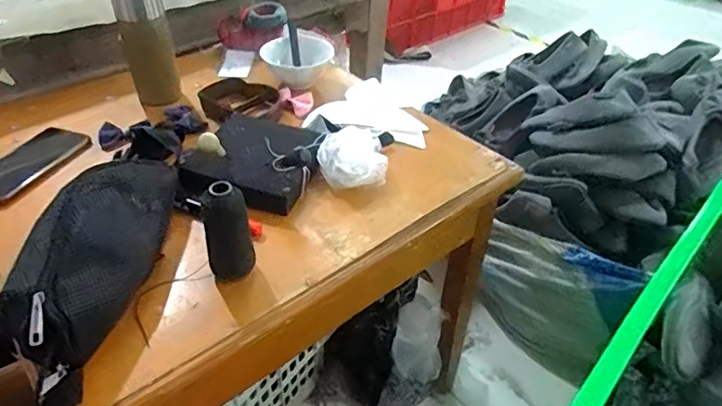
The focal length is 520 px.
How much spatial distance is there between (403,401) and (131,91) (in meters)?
0.788

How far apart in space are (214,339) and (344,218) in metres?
0.219

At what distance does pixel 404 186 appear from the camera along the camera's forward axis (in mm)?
693

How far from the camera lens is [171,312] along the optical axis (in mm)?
518

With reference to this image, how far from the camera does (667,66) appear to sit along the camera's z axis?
129.5 centimetres

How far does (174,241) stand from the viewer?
0.588 meters

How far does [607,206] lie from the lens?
1056mm

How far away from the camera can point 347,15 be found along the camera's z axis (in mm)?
1326

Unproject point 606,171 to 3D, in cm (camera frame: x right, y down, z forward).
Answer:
(49.2, -6.2, 104.5)

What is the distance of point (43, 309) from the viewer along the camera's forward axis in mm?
436

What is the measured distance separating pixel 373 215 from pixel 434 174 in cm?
12.4

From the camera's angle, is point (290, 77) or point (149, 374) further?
point (290, 77)

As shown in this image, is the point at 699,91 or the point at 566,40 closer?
the point at 699,91

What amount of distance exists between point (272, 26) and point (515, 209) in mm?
606

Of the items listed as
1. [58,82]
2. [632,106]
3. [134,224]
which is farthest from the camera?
[632,106]

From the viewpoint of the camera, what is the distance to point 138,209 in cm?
56.7

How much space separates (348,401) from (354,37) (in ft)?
3.089

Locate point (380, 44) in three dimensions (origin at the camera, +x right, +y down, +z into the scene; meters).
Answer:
(0.055, -0.457, 1.493)

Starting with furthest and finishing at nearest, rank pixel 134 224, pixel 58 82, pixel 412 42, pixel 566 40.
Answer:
pixel 412 42
pixel 566 40
pixel 58 82
pixel 134 224

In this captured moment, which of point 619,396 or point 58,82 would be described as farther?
point 58,82

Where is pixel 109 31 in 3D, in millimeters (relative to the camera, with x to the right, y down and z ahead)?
(-430, -295, 880)

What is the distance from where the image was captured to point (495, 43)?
242.2cm

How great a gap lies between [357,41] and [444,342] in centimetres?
88.2
